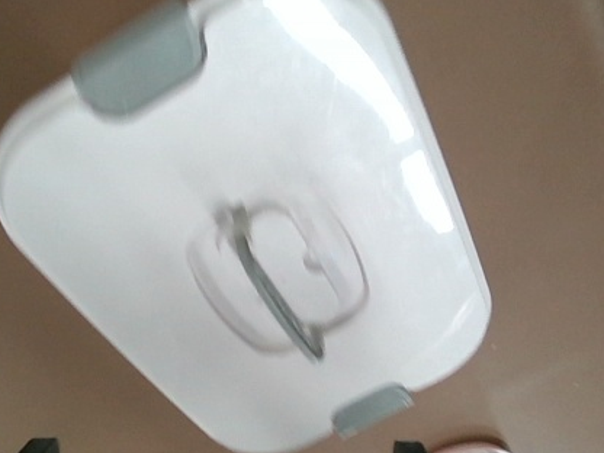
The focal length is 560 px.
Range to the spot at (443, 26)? Roughly 460 millimetres
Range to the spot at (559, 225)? Roughly 594 millimetres
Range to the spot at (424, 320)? Roughly 403 millimetres
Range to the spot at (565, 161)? Roughly 555 millimetres
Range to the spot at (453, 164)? Roughly 528 millimetres
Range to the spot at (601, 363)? Roughly 730 millimetres
